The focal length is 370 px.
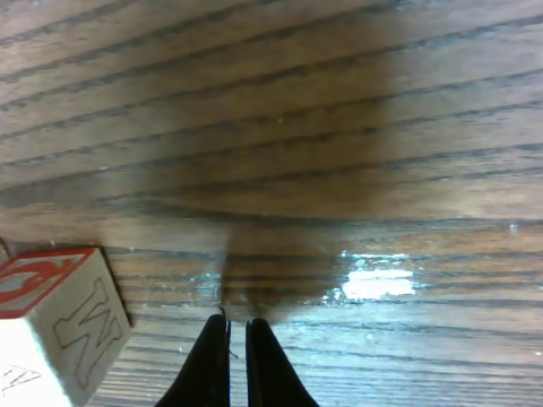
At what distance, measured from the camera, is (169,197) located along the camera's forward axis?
0.297 ft

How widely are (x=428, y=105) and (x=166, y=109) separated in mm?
56

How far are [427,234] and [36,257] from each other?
10.4cm

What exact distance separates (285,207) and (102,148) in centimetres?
4.7

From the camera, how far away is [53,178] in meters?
0.092

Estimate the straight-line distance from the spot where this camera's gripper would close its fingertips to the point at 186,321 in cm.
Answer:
2.2

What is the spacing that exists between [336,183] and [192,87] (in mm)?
39

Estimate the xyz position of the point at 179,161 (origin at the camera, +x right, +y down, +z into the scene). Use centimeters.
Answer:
(-2.2, -1.0, 8.7)

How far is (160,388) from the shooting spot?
0.119 meters

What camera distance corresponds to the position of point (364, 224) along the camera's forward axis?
88 millimetres

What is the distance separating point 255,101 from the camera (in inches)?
3.12

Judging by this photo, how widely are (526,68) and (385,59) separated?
0.085 ft

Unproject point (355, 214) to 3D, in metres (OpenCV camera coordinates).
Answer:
(0.019, 0.002, 0.087)

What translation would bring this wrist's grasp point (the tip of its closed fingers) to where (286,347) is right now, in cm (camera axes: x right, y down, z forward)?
(1.1, 0.7, 1.1)

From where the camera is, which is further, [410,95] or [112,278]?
[112,278]

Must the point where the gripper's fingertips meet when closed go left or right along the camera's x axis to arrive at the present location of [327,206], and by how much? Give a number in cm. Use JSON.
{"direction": "right", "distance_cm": 1.9}

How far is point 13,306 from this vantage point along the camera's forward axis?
0.077 m

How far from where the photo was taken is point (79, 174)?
91 millimetres

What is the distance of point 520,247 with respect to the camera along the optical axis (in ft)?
0.282

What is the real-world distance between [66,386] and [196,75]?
77 mm

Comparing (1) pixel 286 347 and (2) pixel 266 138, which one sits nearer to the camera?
(2) pixel 266 138

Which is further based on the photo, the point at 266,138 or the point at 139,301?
the point at 139,301

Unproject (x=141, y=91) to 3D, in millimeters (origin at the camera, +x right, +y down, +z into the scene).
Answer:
(-29, -25, 81)

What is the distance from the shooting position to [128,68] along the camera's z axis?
0.079 m
